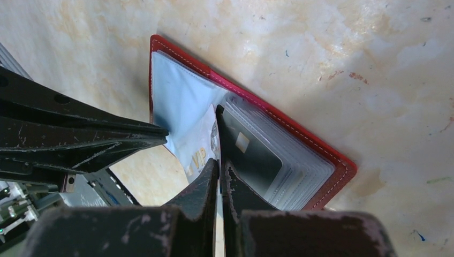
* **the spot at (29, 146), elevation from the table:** 4 inches
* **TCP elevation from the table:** 1 inch
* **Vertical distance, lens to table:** 5 inches
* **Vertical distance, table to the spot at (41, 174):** 4 inches
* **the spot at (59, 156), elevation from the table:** 3 inches
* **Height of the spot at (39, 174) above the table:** 4 inches
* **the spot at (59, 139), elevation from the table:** 3 inches
